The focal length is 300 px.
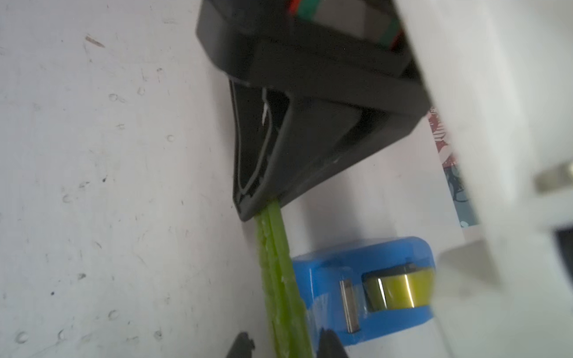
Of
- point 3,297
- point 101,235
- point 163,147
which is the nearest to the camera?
point 3,297

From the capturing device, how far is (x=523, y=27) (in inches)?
1.90

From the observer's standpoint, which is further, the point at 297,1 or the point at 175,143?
the point at 175,143

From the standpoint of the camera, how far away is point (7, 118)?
120 mm

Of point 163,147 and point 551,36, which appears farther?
point 163,147

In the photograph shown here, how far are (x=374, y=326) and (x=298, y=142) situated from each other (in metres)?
0.147

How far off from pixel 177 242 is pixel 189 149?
0.049 m

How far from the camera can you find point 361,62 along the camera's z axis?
0.224 feet

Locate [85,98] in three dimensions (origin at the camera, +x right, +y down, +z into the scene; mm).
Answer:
(-96, -36, 141)

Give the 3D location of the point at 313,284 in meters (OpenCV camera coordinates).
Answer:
(0.016, 0.057, 0.172)

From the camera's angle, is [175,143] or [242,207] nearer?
[242,207]

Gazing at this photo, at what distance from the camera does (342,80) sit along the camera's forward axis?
0.069m

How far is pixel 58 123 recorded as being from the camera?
0.131m

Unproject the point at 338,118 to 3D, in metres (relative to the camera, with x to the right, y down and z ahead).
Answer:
(0.014, -0.015, 0.081)

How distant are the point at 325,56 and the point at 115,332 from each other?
0.438 ft

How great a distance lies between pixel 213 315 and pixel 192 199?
0.058 meters

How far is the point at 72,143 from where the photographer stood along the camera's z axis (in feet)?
0.435

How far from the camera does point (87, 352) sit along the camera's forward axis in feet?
0.388

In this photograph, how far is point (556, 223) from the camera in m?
0.037

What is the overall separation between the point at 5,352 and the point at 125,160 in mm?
80

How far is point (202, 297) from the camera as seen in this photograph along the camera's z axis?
154 millimetres

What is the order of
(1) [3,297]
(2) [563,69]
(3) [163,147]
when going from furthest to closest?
(3) [163,147] → (1) [3,297] → (2) [563,69]
